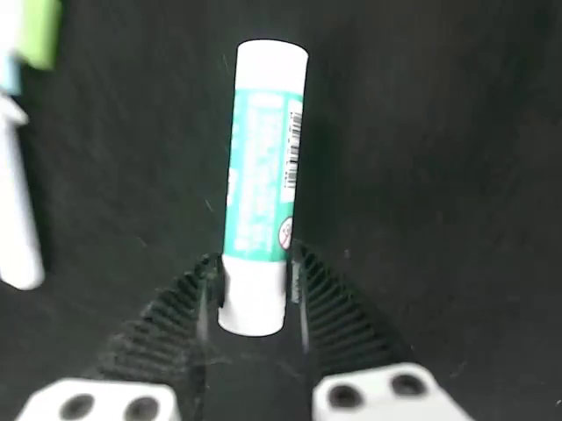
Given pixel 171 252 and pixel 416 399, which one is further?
pixel 171 252

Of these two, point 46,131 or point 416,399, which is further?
point 46,131

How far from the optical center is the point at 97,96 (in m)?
0.156

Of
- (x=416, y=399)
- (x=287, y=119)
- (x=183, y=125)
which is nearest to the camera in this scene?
(x=416, y=399)

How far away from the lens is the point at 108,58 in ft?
0.504

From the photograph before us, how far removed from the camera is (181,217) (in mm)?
169

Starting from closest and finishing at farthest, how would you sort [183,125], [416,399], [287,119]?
[416,399] < [287,119] < [183,125]

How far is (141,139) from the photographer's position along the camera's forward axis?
6.31 inches

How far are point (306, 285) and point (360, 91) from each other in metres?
0.094

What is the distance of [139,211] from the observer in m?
0.166

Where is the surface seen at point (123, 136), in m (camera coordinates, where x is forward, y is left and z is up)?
(0.159, 0.061, 0.028)

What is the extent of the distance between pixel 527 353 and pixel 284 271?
15.5 cm

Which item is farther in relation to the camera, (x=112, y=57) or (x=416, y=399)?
(x=112, y=57)

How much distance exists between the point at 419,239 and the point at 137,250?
0.413 feet

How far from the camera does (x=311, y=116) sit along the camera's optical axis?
166 millimetres

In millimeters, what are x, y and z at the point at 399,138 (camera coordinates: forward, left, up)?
(173, -54, 30)

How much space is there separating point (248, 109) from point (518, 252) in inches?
5.98

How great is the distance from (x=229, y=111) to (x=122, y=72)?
43mm

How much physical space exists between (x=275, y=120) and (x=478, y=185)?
112mm

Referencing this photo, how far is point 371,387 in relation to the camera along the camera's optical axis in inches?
3.01

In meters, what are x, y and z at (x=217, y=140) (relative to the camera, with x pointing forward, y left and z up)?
(0.164, 0.024, 0.027)

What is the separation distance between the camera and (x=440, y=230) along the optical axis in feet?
0.607

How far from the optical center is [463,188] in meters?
0.181
